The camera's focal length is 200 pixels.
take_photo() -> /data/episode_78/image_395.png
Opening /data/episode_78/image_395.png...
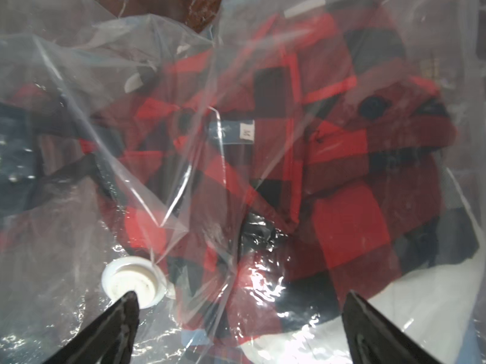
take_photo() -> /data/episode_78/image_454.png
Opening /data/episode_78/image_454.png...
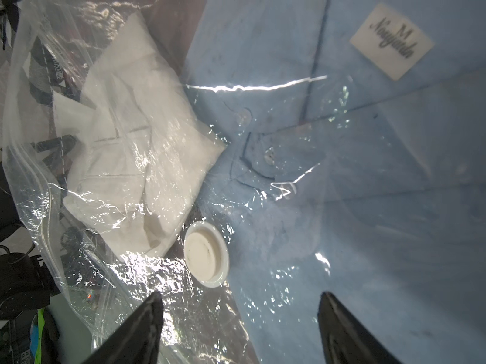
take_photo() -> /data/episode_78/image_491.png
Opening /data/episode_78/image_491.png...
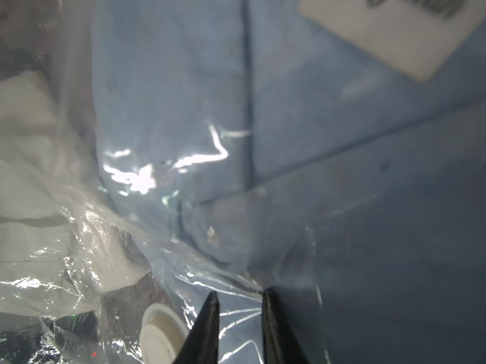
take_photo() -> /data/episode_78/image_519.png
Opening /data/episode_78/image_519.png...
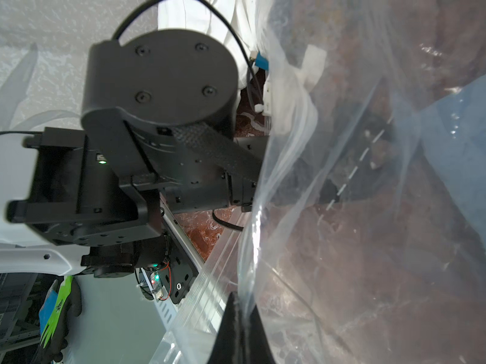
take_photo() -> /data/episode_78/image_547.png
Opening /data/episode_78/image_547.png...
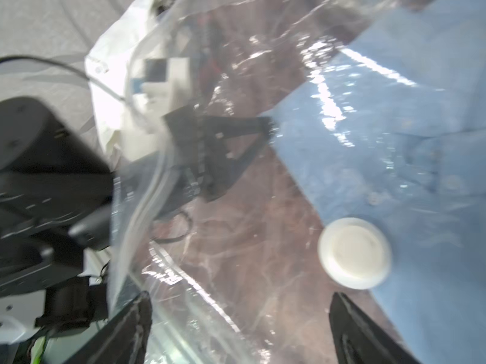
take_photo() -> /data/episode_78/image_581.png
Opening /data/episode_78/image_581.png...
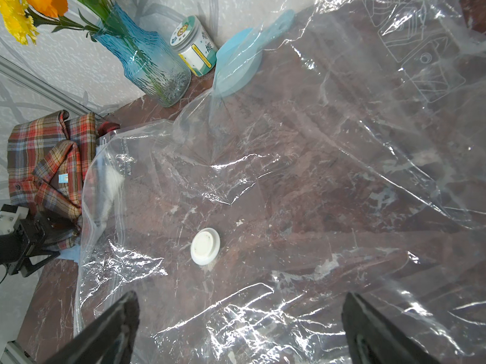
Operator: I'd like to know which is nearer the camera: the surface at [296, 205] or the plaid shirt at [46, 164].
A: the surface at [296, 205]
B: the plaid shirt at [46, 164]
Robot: A: the surface at [296, 205]
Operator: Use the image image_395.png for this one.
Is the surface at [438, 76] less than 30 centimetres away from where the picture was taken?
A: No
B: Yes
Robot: B: Yes
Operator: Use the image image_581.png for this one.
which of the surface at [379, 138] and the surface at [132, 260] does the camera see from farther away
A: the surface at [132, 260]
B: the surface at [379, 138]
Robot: A: the surface at [132, 260]
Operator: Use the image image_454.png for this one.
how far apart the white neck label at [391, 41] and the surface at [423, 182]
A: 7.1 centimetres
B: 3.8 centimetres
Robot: A: 7.1 centimetres
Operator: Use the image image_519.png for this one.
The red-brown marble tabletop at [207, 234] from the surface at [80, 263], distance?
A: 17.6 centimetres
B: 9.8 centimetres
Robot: A: 17.6 centimetres
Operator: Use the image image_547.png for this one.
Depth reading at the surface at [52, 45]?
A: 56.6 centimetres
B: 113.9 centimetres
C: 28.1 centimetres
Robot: A: 56.6 centimetres
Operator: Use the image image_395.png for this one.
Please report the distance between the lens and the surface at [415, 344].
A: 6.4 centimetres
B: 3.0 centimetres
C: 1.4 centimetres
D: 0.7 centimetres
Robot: A: 6.4 centimetres
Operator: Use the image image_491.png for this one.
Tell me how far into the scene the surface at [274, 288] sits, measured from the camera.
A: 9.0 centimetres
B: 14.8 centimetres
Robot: A: 9.0 centimetres
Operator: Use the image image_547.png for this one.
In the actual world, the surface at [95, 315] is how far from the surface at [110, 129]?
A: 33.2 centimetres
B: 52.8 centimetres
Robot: A: 33.2 centimetres
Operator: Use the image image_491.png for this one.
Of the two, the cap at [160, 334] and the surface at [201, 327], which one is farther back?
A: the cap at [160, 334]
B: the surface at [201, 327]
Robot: A: the cap at [160, 334]
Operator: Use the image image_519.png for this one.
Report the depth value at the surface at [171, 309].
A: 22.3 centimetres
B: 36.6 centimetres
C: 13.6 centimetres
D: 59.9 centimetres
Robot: B: 36.6 centimetres
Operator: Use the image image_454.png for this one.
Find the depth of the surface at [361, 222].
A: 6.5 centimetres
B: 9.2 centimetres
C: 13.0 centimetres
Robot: C: 13.0 centimetres
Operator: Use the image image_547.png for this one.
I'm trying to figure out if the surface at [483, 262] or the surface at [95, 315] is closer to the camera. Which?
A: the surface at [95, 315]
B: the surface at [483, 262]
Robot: B: the surface at [483, 262]
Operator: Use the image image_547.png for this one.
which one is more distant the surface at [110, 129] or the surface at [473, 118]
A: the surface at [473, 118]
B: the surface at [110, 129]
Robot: B: the surface at [110, 129]
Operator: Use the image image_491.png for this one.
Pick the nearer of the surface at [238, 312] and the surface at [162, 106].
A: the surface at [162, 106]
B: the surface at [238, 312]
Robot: A: the surface at [162, 106]
